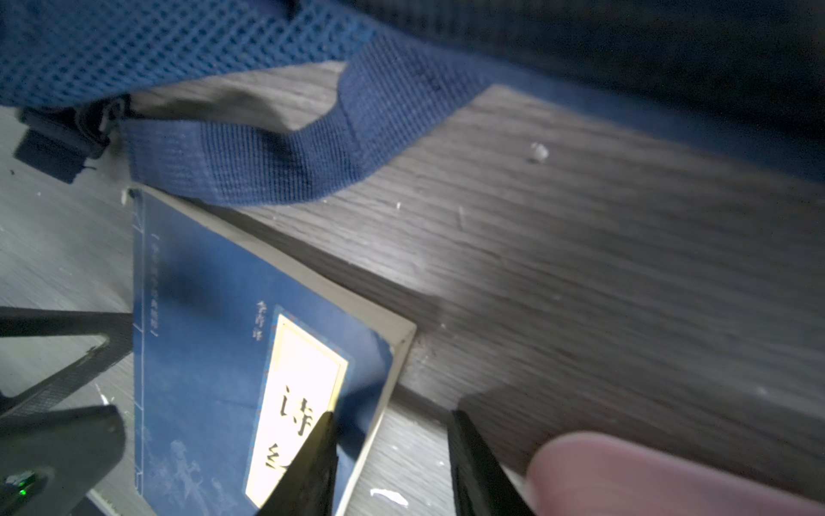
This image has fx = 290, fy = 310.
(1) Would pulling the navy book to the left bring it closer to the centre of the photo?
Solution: No
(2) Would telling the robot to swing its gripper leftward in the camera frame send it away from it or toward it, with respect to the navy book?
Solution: Toward it
